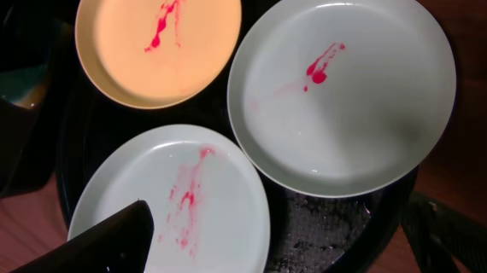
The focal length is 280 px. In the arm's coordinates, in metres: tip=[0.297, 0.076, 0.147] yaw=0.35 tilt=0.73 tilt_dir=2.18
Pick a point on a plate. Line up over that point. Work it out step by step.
Plate: at (181, 169)
Where the gripper would land: (310, 205)
Offset right in the picture ≈ -0.122 m
Offset up in the picture ≈ 0.032 m
Picture right, in the arm's axes = (cos(yaw), sin(yaw)) = (cos(0.35), sin(0.35)) = (0.939, 0.343)
Picture up, in the arm's axes = (-sin(yaw), cos(yaw)) = (-0.343, 0.939)
Move = offset right × picture right + offset up × picture up = -0.122 × (0.939, 0.343) + 0.032 × (-0.343, 0.939) = (-0.126, -0.012) m
New position = tip + move = (0.297, 0.076) + (-0.126, -0.012) = (0.171, 0.064) m
Length of the move = √((-0.126)² + (-0.012)²) = 0.127 m
Lined up already (within 0.02 m)? 0.127 ≥ 0.02, so no
